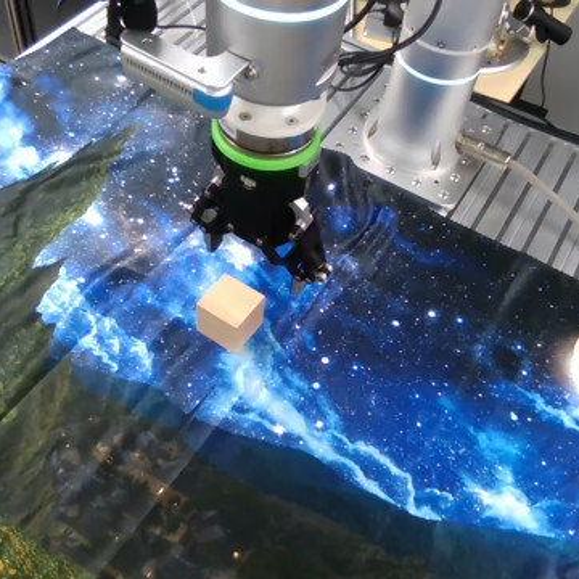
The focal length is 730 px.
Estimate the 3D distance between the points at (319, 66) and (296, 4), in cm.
5.8
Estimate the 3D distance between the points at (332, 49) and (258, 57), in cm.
5.5
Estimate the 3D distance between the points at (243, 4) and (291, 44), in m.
0.042
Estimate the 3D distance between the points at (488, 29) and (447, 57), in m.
0.061
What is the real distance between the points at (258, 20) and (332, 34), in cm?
5.5
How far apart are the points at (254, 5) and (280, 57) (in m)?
0.040
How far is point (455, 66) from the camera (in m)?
0.996
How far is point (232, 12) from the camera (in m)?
0.477
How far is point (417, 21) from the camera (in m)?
0.976
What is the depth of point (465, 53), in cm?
98.1
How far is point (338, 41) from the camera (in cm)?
51.2
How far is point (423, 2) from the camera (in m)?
0.957
